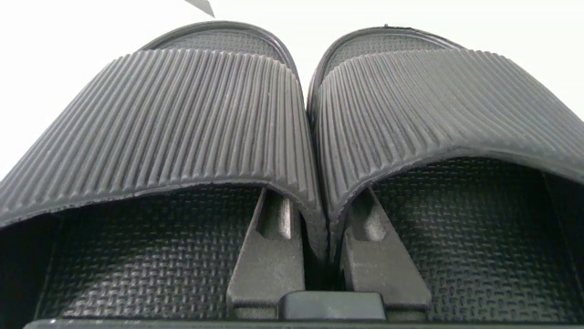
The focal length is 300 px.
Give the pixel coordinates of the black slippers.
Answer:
(210,119)

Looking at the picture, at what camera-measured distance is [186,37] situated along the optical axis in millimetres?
169
